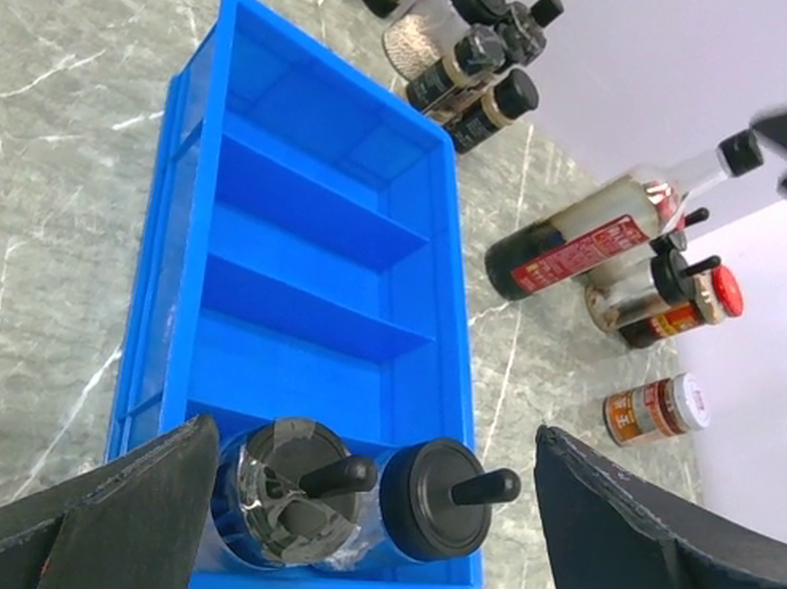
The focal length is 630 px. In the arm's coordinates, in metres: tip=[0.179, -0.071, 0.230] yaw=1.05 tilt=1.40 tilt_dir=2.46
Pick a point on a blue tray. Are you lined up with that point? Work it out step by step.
Blue tray: at (300, 290)
Going straight down, the gripper lands at: (62, 543)
Gap right in the image: about 0.078 m
Gap up in the image: about 0.149 m
Image right, in the arm's axes = (cos(yaw), sin(yaw)) = (cos(1.05), sin(1.05)) = (0.498, 0.867)
Image up, in the arm's axes = (-sin(yaw), cos(yaw)) = (-0.867, 0.498)
Move = gap right * image right + gap up * image up = 0.078 * (0.498, 0.867) + 0.149 * (-0.867, 0.498) = (-0.090, 0.142) m
Goal = tip + move = (0.179, -0.071) + (-0.090, 0.142) = (0.089, 0.071) m
Length of the move = sqrt((-0.090)^2 + 0.142^2) = 0.168 m
Lined up (within 0.02 m)? 0.168 >= 0.02, so no
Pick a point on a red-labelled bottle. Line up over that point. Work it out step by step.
Red-labelled bottle: at (641, 206)
Going straight down, the gripper lands at: (62, 543)
Gap right in the image: about 0.331 m
Gap up in the image: about 0.298 m
Image right, in the arm's axes = (cos(yaw), sin(yaw)) = (cos(1.05), sin(1.05)) = (0.498, 0.867)
Image up, in the arm's axes = (-sin(yaw), cos(yaw)) = (-0.867, 0.498)
Move = gap right * image right + gap up * image up = 0.331 * (0.498, 0.867) + 0.298 * (-0.867, 0.498) = (-0.094, 0.435) m
Goal = tip + move = (0.179, -0.071) + (-0.094, 0.435) = (0.085, 0.364) m
Length of the move = sqrt((-0.094)^2 + 0.435^2) = 0.445 m
Already lined up (within 0.02 m)? 0.445 >= 0.02, so no
